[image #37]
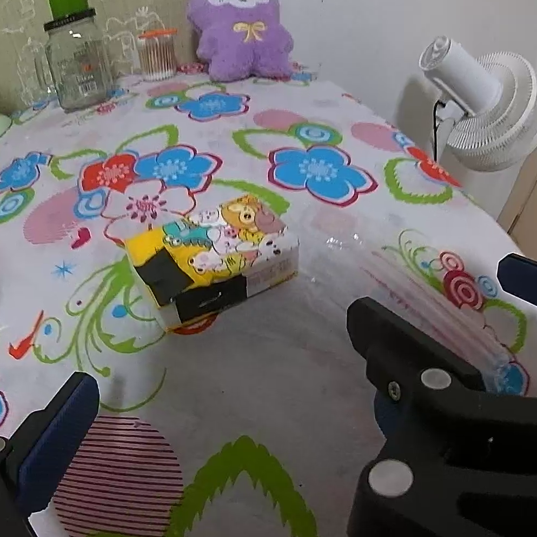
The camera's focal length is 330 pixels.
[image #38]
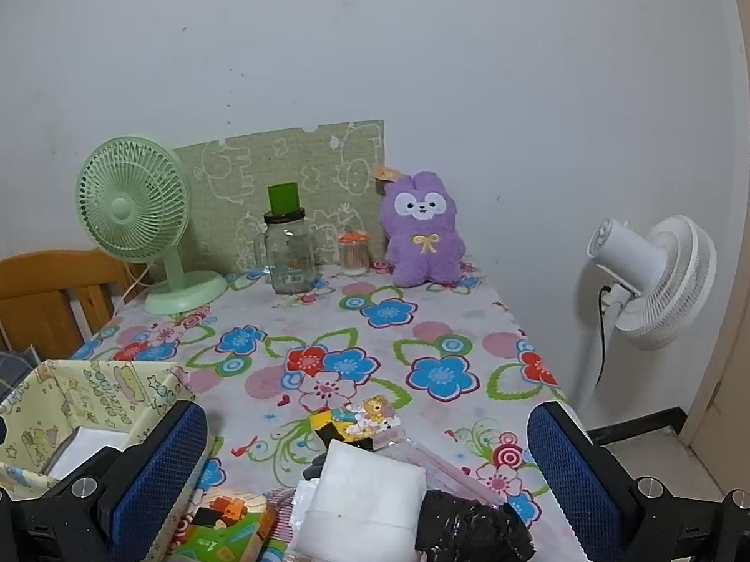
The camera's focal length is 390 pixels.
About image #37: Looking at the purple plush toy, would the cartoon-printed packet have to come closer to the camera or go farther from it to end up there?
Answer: farther
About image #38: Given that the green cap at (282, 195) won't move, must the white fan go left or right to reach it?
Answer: left
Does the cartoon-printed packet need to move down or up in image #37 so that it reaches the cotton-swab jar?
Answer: up
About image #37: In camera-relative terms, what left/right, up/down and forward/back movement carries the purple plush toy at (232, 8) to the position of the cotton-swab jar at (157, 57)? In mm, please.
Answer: 111 mm left / 41 mm down / 60 mm forward
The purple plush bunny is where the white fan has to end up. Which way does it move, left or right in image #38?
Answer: left
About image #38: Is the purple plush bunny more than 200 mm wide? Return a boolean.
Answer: false
